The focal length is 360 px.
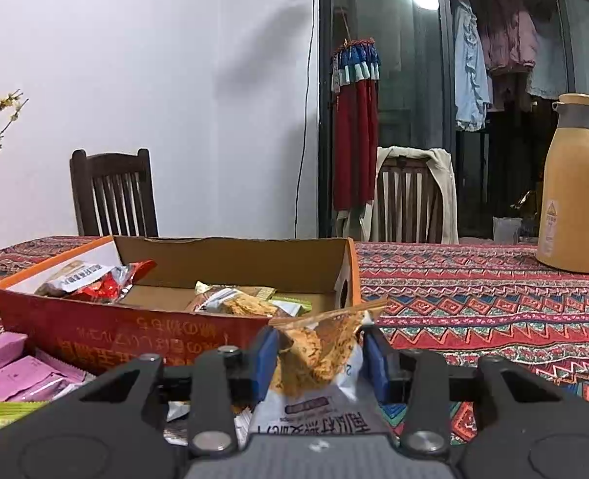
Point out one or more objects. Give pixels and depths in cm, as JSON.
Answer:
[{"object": "orange thermos", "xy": [574, 189], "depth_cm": 46.4}, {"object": "box", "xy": [124, 326], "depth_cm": 22.9}, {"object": "orange-and-white snack bag", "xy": [320, 355], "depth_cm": 11.9}]

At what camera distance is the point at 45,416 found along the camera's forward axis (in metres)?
0.054

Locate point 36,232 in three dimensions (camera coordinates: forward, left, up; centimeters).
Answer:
(79.4, 69.1, 2.3)

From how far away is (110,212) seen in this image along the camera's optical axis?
107.4 centimetres

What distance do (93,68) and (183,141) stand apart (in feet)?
2.325

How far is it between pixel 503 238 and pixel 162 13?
11.526 feet

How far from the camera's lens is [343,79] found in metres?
1.473

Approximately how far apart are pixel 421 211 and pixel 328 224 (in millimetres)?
481

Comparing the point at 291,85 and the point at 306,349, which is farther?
the point at 291,85

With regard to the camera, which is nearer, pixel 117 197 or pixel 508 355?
pixel 508 355

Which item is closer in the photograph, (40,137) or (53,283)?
(53,283)

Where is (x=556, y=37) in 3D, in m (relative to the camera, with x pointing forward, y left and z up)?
(2.035, -2.089, 1.680)

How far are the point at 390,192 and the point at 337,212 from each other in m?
0.264

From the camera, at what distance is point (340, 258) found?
42.9 centimetres

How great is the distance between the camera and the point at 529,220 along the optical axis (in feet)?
10.721

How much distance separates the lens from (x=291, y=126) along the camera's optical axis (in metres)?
1.956

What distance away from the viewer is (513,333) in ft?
1.002

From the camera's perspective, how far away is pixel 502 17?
217.3 centimetres
